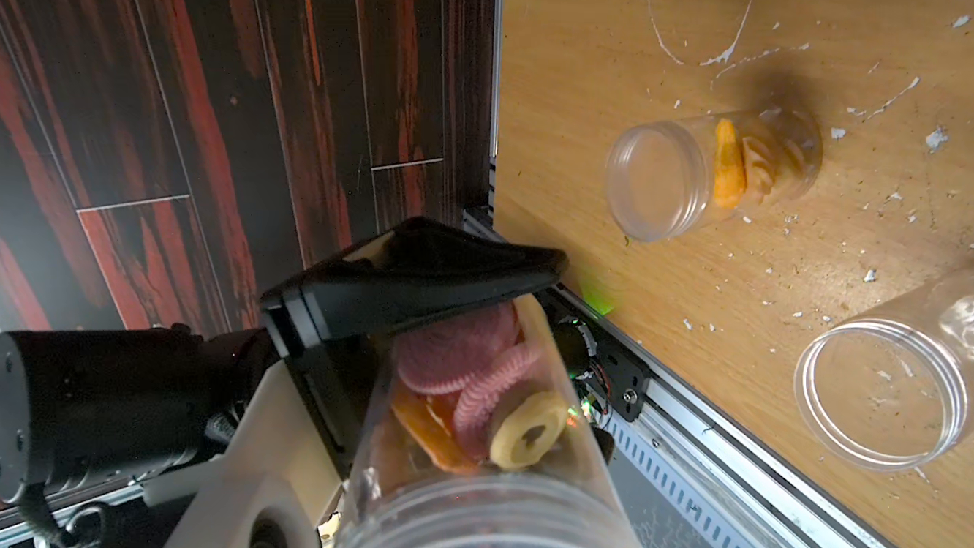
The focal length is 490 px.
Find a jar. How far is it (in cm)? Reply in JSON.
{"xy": [708, 165], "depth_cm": 27.8}
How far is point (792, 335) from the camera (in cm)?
36.5
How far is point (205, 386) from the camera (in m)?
0.21
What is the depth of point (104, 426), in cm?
17.7
